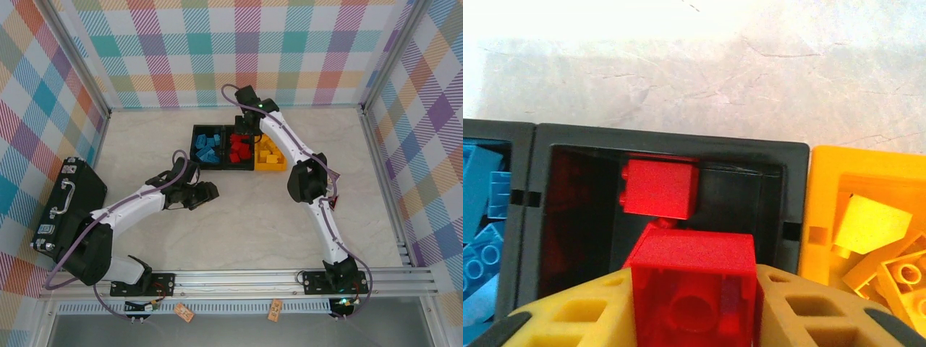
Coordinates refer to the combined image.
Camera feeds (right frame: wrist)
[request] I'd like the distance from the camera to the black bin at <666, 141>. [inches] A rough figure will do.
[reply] Approximately 5 in.
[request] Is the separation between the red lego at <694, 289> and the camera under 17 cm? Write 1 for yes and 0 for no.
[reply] 1
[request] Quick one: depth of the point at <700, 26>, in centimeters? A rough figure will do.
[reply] The point at <700, 26> sits about 20 cm away.
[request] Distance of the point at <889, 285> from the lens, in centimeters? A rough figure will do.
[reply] Approximately 14 cm.
